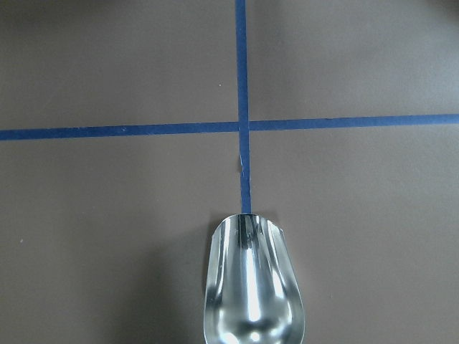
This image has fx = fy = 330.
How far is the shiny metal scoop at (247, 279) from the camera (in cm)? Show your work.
True size: about 8.8 cm
Edge pixels: (207, 279), (295, 279)
Size in the image = 295 - 207 = 88 px
Depth = focal length * true size / size in the image = 330 * 8.8 / 88 = 33.0 cm
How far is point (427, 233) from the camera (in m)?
0.360
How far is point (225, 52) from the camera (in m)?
0.328
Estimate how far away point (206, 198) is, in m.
0.339
